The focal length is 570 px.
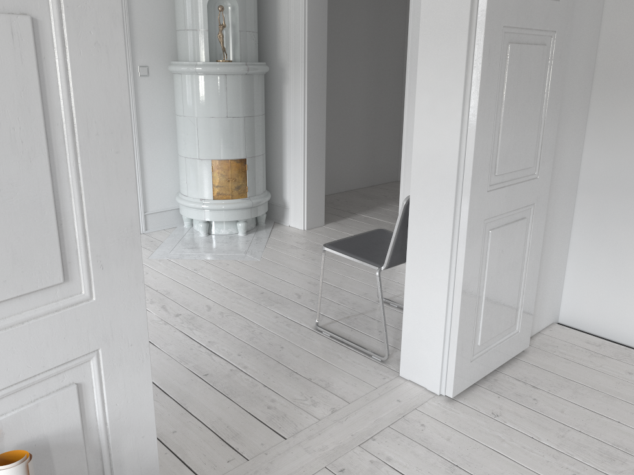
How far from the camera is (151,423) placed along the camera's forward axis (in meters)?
1.38

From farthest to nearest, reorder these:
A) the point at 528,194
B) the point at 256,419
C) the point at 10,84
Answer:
the point at 528,194 > the point at 256,419 > the point at 10,84

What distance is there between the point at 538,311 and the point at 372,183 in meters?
3.73

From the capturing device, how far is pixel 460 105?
210 cm

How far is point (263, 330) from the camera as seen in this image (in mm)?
3022

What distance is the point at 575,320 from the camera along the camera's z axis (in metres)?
3.12

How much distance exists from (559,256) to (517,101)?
1119 millimetres

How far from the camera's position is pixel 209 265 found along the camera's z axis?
3.95 metres

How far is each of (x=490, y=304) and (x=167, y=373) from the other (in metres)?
1.46

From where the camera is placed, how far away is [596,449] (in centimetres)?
212

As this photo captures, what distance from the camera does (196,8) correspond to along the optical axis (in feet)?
13.5

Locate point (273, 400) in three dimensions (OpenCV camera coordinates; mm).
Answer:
(-182, 681, 2407)

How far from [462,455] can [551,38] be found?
1.67 meters

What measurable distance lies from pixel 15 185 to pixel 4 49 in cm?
23

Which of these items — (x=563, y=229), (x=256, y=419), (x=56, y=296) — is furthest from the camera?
(x=563, y=229)

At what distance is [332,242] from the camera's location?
2.97 m

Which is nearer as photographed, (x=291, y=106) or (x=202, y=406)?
(x=202, y=406)

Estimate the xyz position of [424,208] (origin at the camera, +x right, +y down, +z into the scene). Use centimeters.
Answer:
(43, -12, 231)

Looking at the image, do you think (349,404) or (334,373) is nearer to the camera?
(349,404)

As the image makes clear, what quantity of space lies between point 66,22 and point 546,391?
2308mm

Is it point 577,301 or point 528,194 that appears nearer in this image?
point 528,194

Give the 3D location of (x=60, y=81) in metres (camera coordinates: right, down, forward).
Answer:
(-0.47, -0.29, 1.05)

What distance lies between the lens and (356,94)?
6026mm
